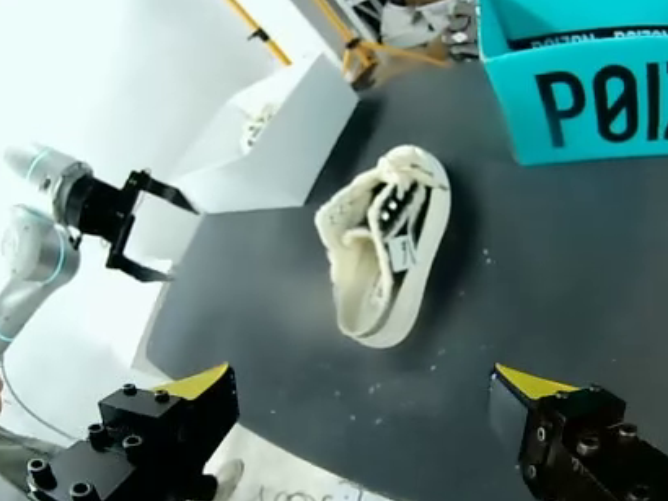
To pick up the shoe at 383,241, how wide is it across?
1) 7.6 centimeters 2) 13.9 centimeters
2
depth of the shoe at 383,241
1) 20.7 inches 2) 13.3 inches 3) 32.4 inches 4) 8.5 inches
2
